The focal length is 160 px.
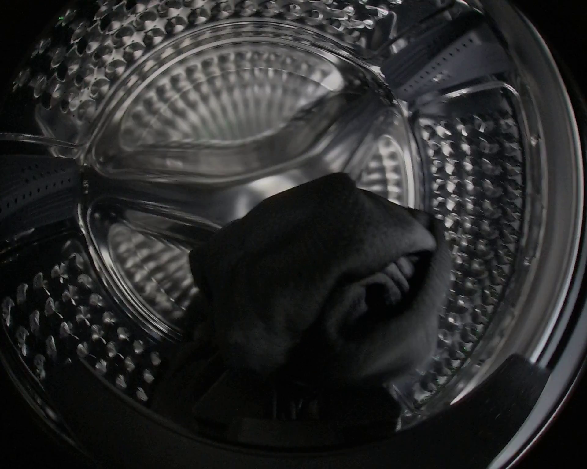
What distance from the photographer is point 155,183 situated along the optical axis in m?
0.12

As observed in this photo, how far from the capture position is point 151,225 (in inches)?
5.15

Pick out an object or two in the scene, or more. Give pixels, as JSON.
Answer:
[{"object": "drum", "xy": [232, 110]}, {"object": "dark garment", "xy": [319, 275]}]

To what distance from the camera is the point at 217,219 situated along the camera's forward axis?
139 mm

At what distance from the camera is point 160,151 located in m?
0.12

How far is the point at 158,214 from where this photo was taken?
12.6 cm
